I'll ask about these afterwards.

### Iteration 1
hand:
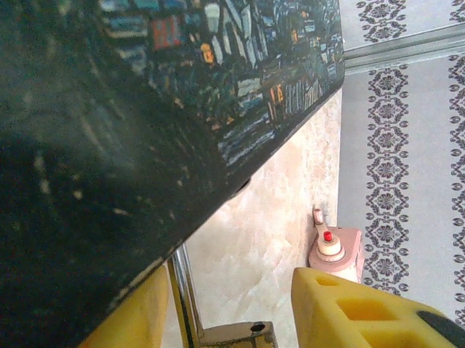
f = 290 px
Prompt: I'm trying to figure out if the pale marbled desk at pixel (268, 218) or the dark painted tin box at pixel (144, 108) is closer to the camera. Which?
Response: dark painted tin box

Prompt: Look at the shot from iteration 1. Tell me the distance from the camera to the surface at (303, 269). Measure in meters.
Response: 0.087

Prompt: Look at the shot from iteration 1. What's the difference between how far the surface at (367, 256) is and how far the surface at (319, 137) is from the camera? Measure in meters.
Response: 0.117


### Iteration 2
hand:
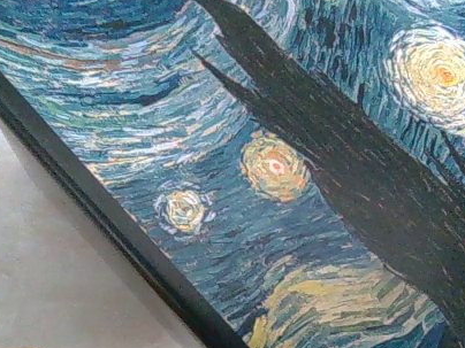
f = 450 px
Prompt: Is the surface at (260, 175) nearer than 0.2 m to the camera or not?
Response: Yes

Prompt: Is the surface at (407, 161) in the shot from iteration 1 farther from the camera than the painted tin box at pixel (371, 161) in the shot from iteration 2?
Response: Yes

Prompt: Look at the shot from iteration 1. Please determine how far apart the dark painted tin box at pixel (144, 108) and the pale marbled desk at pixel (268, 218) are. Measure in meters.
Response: 0.232

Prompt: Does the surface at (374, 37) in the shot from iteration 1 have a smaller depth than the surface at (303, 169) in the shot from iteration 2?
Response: No

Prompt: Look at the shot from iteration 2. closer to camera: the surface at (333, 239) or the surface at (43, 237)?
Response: surface at (333, 239)

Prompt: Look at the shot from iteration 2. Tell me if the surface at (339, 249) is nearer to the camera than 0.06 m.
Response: No

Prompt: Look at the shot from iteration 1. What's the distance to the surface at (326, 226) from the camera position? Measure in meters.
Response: 0.407

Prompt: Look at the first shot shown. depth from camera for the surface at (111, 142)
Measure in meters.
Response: 0.045

